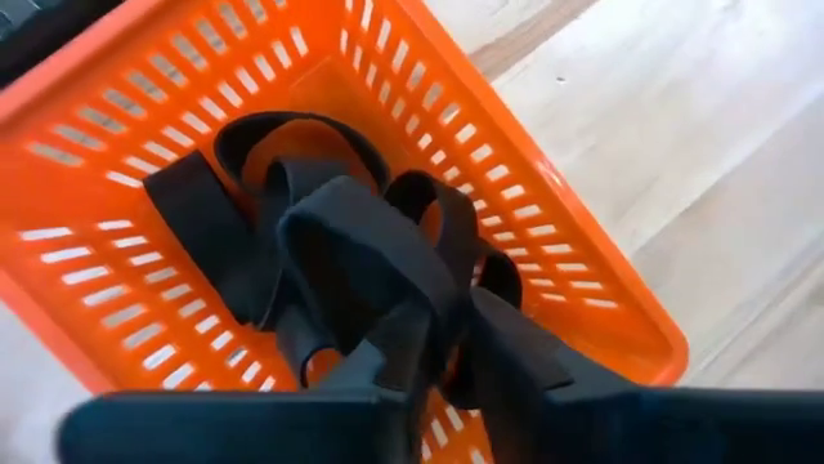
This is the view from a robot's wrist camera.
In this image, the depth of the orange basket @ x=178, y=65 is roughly 10.7 cm.
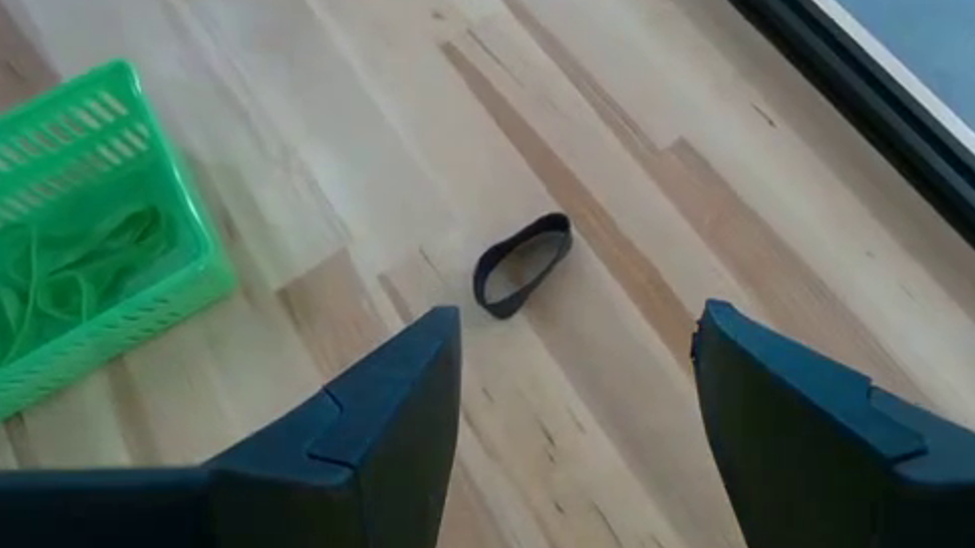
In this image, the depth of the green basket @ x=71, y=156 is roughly 30.8 cm.
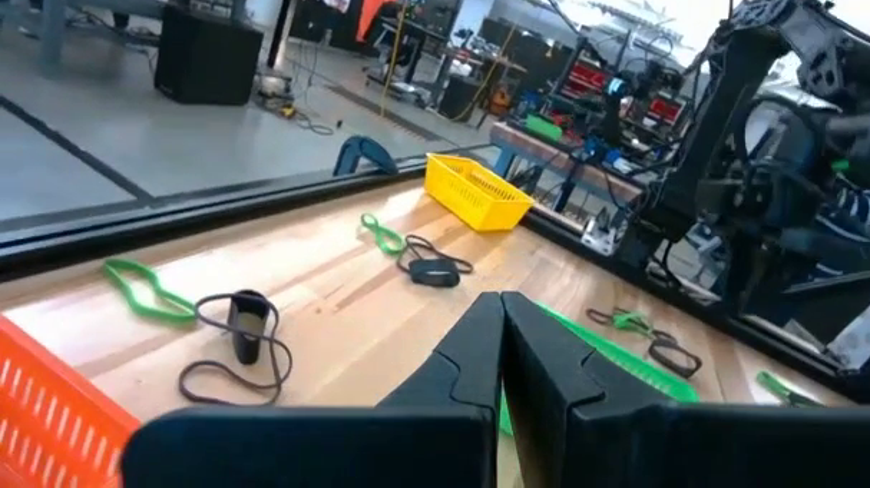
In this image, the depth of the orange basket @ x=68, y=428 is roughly 18.0 cm.
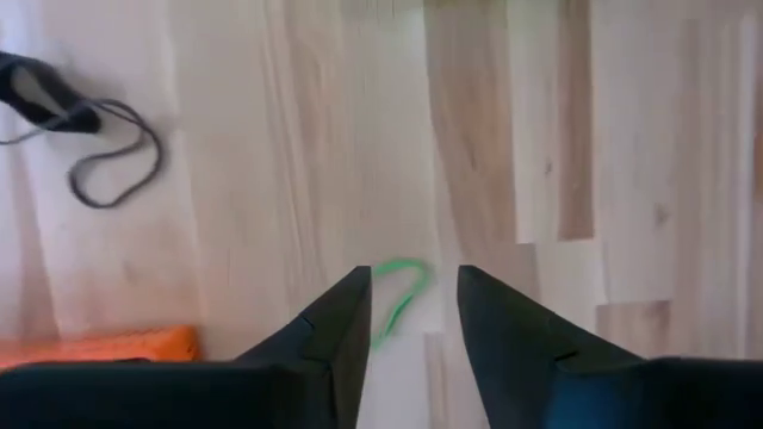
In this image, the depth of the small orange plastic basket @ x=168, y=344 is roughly 19.1 cm.
